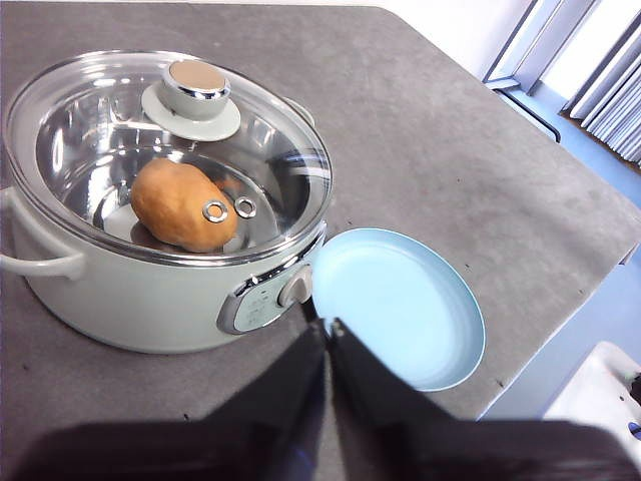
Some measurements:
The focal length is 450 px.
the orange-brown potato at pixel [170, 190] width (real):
9cm
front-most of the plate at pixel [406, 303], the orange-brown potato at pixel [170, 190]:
the orange-brown potato
